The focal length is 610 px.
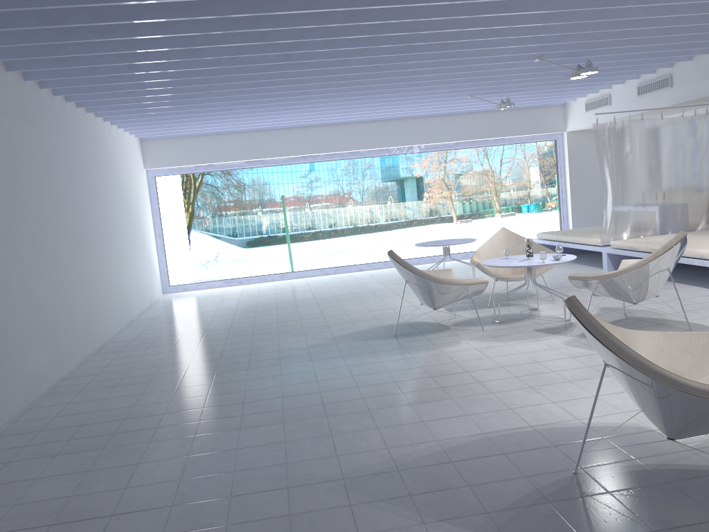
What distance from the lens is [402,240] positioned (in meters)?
12.1

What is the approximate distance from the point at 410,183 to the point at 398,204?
1.55 feet

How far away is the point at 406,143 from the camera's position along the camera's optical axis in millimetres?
10118

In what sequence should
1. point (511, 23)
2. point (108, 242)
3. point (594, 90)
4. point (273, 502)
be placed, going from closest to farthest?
point (273, 502)
point (511, 23)
point (108, 242)
point (594, 90)

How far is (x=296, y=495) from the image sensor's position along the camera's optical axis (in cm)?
263

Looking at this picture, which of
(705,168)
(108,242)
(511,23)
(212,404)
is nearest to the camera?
(212,404)

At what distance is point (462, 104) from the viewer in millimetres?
9446

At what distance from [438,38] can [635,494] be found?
12.9 ft

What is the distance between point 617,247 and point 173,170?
664 cm

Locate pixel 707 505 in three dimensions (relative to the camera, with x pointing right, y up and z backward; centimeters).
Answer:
(129, -88, -225)

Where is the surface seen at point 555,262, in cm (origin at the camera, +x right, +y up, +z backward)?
(169, 3, -516)

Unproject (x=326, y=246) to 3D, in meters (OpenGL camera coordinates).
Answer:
(-0.54, 0.37, -11.89)

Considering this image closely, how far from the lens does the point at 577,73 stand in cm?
625

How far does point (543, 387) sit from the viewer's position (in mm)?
3692

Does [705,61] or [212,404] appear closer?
[212,404]

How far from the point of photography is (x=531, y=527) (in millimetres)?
2216

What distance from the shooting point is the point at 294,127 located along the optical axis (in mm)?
9849

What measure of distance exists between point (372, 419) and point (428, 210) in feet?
29.4

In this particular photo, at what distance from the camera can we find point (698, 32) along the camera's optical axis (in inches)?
228

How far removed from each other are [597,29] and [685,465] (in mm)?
4025

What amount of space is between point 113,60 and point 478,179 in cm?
856

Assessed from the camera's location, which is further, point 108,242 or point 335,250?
point 335,250

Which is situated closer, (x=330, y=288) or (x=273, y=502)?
(x=273, y=502)
